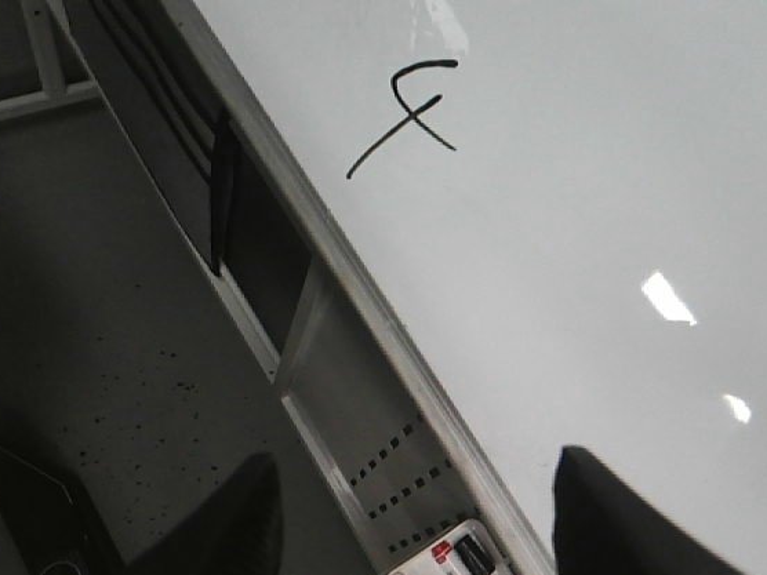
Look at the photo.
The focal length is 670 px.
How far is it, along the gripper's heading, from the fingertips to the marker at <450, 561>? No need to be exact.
About 0.29 metres.
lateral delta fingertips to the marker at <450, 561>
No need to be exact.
Right 0.02 metres.
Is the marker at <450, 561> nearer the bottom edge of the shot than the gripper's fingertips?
Yes.
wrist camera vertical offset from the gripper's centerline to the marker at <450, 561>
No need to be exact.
Down 0.26 metres.
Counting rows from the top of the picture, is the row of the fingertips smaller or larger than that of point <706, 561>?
Smaller.
